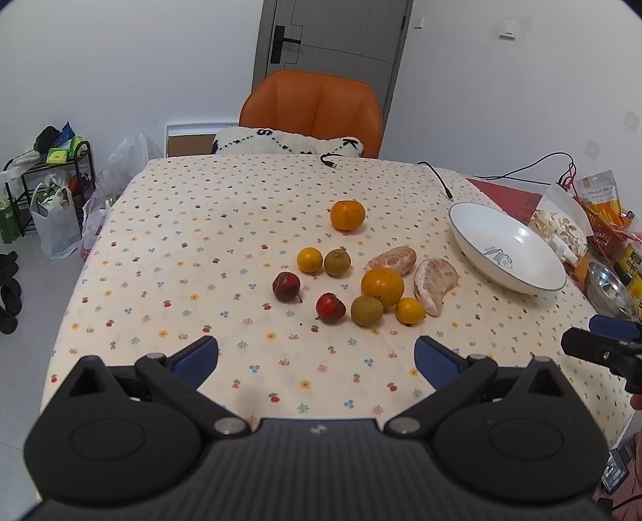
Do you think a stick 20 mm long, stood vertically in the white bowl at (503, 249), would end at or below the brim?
yes

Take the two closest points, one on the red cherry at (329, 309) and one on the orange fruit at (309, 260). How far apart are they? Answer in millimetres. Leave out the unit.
47

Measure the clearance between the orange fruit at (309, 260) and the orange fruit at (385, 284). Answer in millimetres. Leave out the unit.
45

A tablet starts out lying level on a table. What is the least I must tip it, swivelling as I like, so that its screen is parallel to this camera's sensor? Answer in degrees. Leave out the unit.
52

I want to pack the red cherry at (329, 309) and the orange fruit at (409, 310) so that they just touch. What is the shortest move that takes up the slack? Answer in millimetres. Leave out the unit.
50

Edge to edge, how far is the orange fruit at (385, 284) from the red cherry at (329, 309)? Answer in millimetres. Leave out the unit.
26

